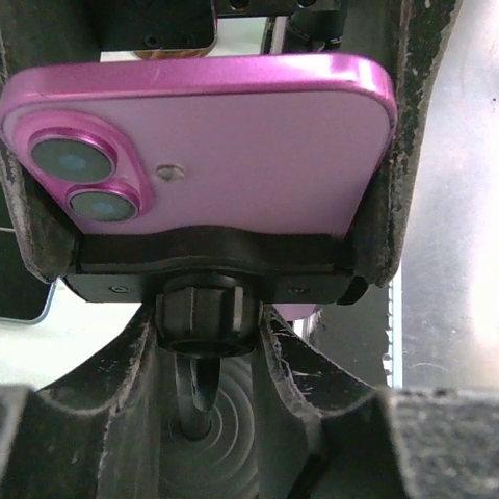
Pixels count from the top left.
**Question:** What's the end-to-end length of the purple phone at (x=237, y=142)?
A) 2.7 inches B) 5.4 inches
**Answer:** A

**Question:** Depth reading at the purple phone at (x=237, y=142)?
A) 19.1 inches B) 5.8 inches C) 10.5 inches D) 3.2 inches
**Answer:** D

